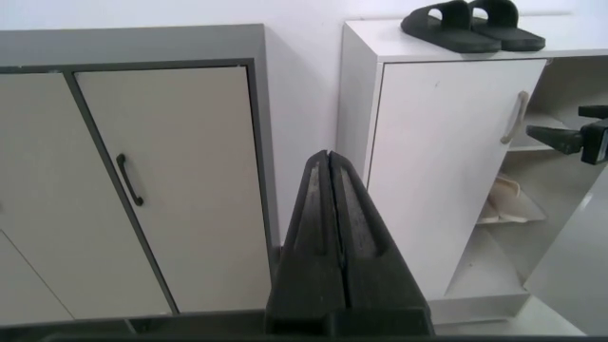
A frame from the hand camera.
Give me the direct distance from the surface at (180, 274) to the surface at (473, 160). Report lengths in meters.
roughly 0.669 m
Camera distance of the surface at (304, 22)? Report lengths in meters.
roughly 0.686 m
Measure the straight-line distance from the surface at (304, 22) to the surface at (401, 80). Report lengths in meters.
roughly 0.308 m
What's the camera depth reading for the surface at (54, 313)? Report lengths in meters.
roughly 0.745 m
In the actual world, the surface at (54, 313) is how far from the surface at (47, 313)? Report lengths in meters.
roughly 0.016 m
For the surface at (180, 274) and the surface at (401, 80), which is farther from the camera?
the surface at (180, 274)
